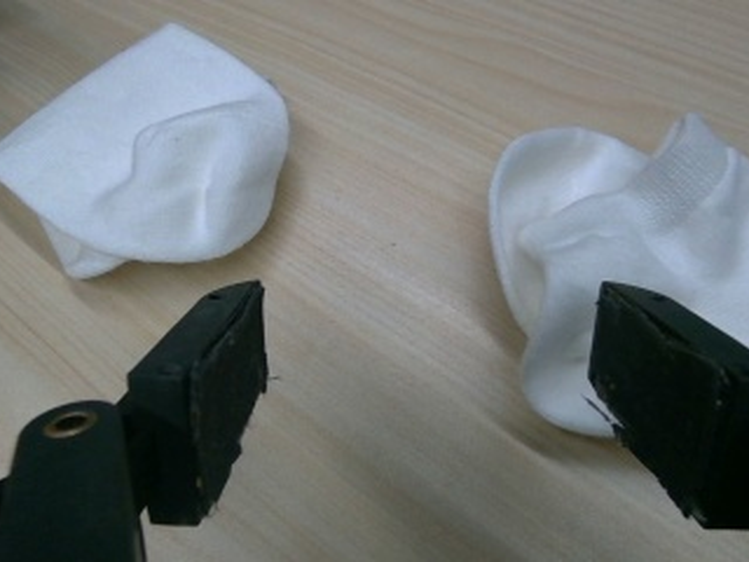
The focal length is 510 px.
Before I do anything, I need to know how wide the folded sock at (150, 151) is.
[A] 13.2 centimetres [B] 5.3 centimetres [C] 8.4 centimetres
C
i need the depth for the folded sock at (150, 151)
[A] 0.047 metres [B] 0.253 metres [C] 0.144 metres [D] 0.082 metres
C
